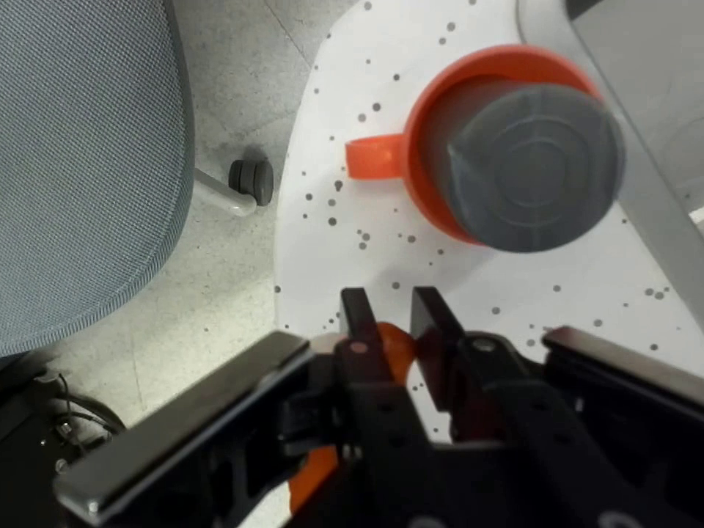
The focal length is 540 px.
Seen from the camera, pixel x=424, y=152 lies at a depth of 6.1 inches.
Measured from the camera, pixel x=551, y=150 is 5.2 inches away.
From where the picture was taken, the red cup at x=412, y=157 is about 6.3 inches away.
Measured point to point, pixel x=496, y=243 and the red cup at x=412, y=157 are 1.5 inches apart.
The direct distance between pixel x=437, y=70 and pixel x=15, y=162 works out to 10.5 inches.
From pixel x=592, y=338 to pixel x=424, y=152 it is 2.6 inches.
Measured from the camera, pixel x=592, y=338 is 5.4 inches away.
